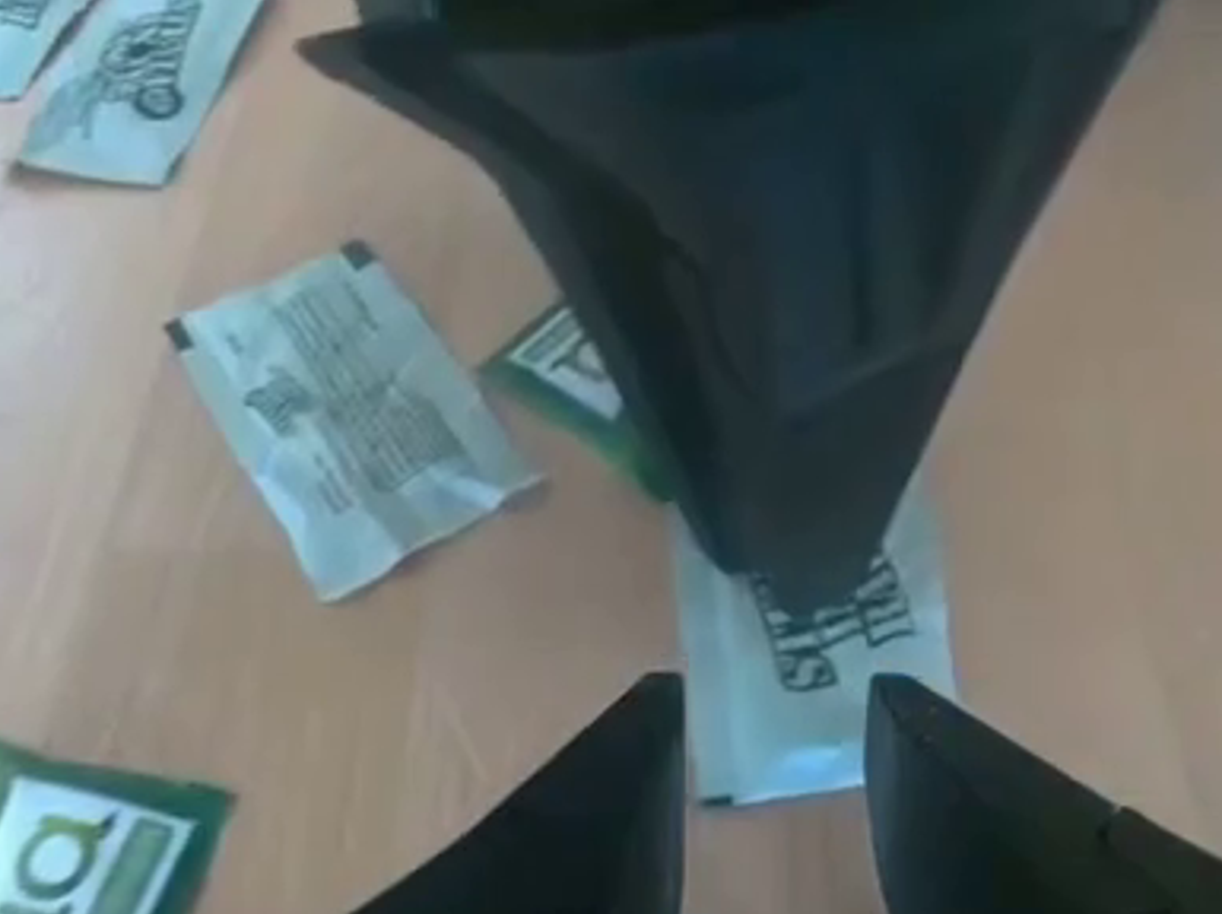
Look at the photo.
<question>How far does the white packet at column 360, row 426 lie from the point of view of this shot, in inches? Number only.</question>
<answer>6.0</answer>
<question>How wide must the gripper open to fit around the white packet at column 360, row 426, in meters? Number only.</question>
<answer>0.034</answer>
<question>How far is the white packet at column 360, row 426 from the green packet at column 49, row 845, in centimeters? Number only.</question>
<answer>6.8</answer>
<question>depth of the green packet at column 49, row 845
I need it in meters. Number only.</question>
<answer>0.122</answer>
